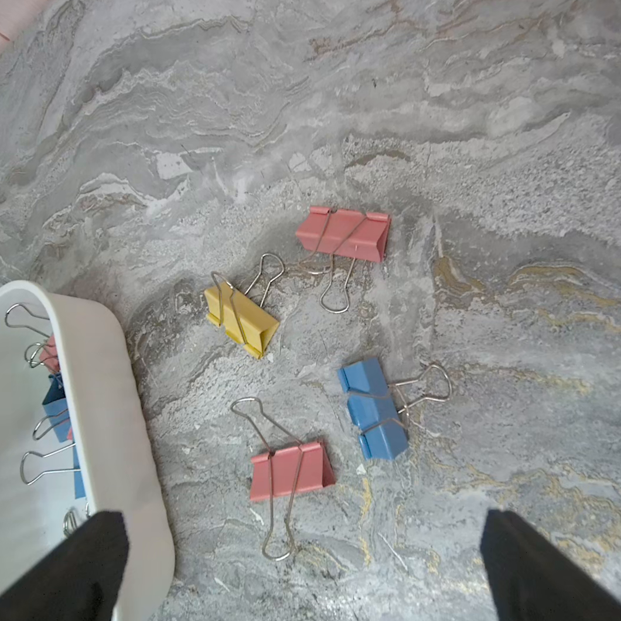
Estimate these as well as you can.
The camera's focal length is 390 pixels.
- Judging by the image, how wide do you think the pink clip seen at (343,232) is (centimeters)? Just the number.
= 2.7
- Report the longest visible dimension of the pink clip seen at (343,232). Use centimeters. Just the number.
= 5.3
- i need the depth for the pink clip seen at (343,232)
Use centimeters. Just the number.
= 23.1
